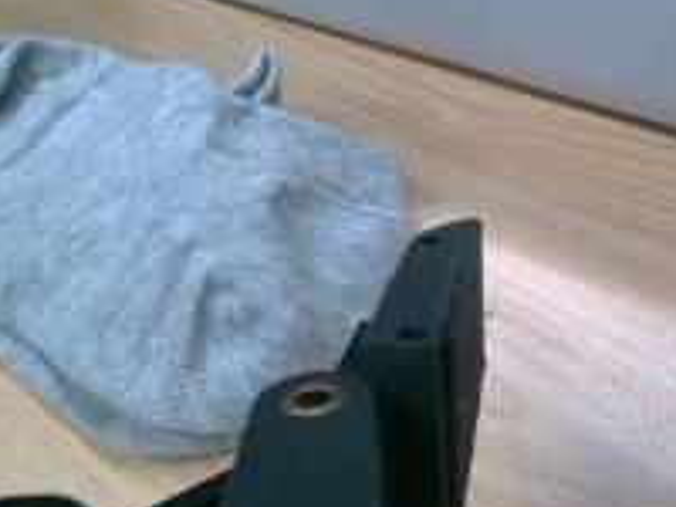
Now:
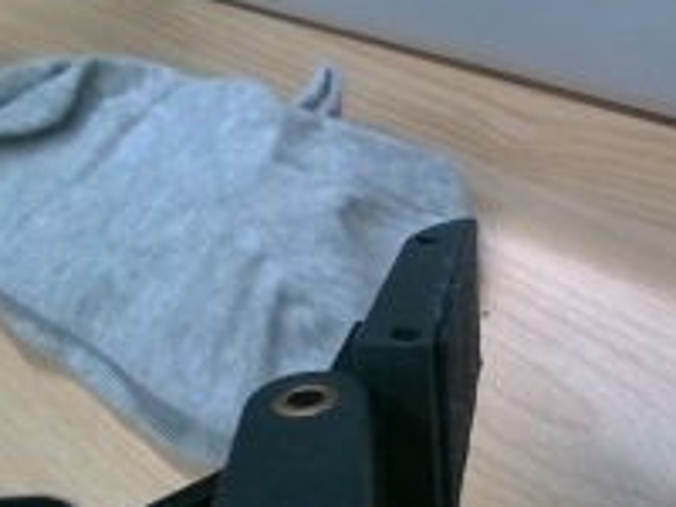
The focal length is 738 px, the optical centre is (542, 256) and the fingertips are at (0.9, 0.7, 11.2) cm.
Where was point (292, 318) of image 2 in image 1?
[220, 305]
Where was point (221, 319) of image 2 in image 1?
[147, 306]
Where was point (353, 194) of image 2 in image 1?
[284, 181]
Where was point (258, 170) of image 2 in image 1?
[192, 156]
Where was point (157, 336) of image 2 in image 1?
[83, 323]
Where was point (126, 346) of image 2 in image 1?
[52, 333]
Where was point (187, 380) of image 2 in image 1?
[110, 367]
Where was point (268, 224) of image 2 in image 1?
[199, 211]
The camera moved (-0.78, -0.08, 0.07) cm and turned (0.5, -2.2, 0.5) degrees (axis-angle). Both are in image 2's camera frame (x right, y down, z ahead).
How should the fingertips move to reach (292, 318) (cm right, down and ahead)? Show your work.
In image 1: (220, 305)
Lens distortion: small
Corrected for the turn = (220, 305) rotated by (-0.5, 2.2, -0.5) degrees = (253, 313)
Disparity in x = 253 − 292 = -39 px
Pixels from centre = 253 − 542 = -289 px
Depth = (focal length × move right − pixels from centre × move ahead) ÷ disparity = (738 × (-0.78) − (-289) × 0.07) ÷ (-39) = (-575.64 − (-20.23)) ÷ (-39) = -555.41 ÷ (-39) = 14.2 cm
Right of the camera = (x − centre x) × depth ÷ focal length = (292 − 542) × 14.2 ÷ 738 = -4.8 cm
Down from the camera = (y − centre y) × depth ÷ focal length = (318 − 256) × 14.2 ÷ 738 = 1.2 cm
Offset = (right, down, depth) − fingertips = (-4.8, 1.2, 14.2) − (0.9, 0.7, 11.2) = (-5.7, 0.5, 3.0) cm
Would closing now pinch that exact spot? no
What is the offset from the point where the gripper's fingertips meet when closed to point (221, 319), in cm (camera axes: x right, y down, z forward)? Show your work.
In image 1: (147, 306)
Lens distortion: small
Corrected for the turn = (147, 306) rotated by (-0.5, 2.2, -0.5) degrees = (183, 315)
Disparity in x = 183 − 221 = -38 px
Pixels from centre = 183 − 542 = -359 px
Depth = (focal length × move right − pixels from centre × move ahead) ÷ disparity = (738 × (-0.78) − (-359) × 0.07) ÷ (-38) = (-575.64 − (-25.13)) ÷ (-38) = -550.51 ÷ (-38) = 14.5 cm
Right of the camera = (x − centre x) × depth ÷ focal length = (221 − 542) × 14.5 ÷ 738 = -6.3 cm
Down from the camera = (y − centre y) × depth ÷ focal length = (319 − 256) × 14.5 ÷ 738 = 1.2 cm
Offset = (right, down, depth) − fingertips = (-6.3, 1.2, 14.5) − (0.9, 0.7, 11.2) = (-7.2, 0.5, 3.3) cm
Would closing now pinch that exact spot? no
